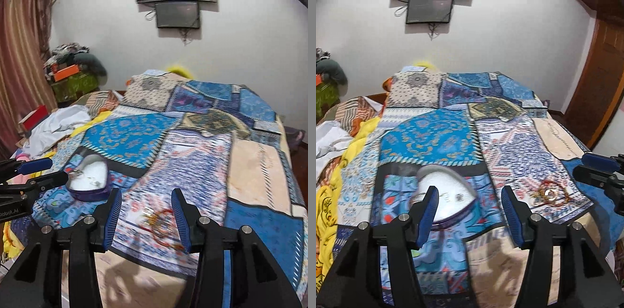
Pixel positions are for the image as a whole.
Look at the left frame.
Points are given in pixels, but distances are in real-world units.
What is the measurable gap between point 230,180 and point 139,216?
0.171 metres

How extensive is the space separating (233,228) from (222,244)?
150 mm

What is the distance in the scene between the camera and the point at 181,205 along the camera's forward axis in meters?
0.094

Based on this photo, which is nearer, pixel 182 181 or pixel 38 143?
pixel 182 181

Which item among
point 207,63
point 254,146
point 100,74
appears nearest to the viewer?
point 254,146

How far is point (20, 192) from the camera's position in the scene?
3.91 inches

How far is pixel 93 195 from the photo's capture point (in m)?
0.239

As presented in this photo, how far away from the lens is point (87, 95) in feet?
3.607

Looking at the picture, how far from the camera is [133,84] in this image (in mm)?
665

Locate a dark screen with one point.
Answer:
(177,14)

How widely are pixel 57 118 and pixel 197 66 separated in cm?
129.3

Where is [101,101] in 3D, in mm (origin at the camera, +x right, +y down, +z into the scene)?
(-404, -411, 1034)

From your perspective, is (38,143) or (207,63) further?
(207,63)

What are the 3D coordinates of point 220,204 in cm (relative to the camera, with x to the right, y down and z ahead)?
(10.2, 7.5, 19.6)

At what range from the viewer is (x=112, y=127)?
403 mm

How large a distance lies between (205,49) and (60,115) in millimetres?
1340

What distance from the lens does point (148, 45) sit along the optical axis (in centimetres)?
119.1

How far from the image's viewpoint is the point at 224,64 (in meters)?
1.085
